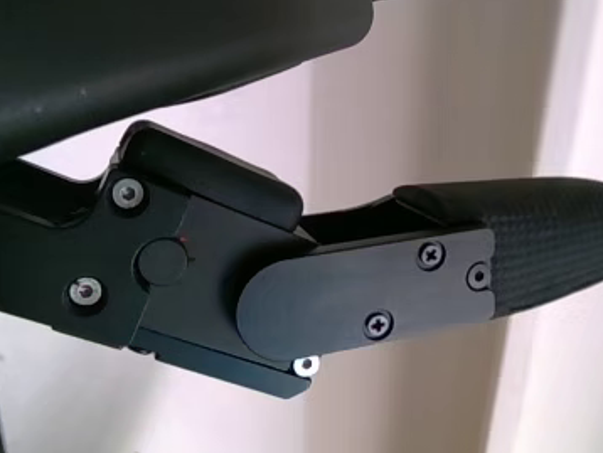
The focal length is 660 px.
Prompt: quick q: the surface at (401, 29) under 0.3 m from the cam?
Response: No

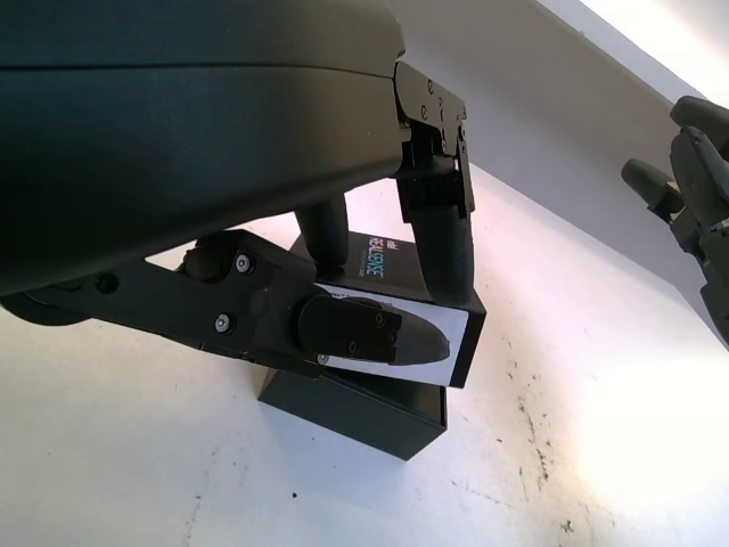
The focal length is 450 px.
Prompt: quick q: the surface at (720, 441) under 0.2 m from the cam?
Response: No

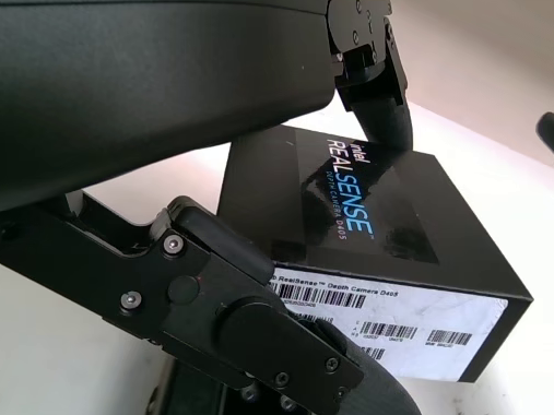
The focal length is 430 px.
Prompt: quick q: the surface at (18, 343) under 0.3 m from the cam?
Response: Yes

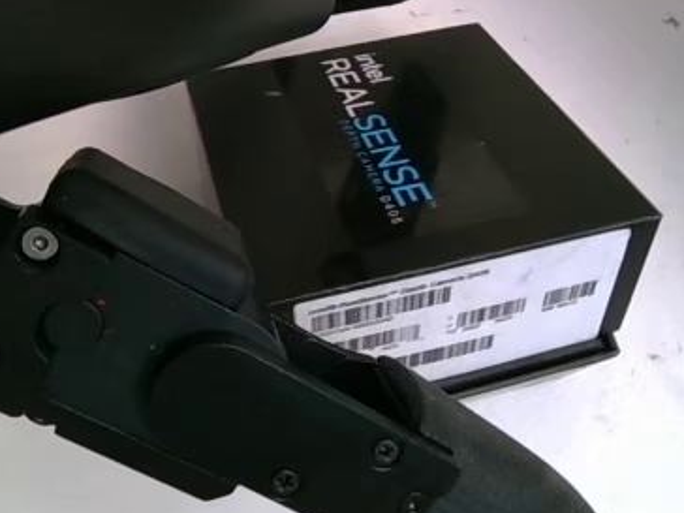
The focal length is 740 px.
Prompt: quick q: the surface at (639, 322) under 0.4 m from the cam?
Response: Yes

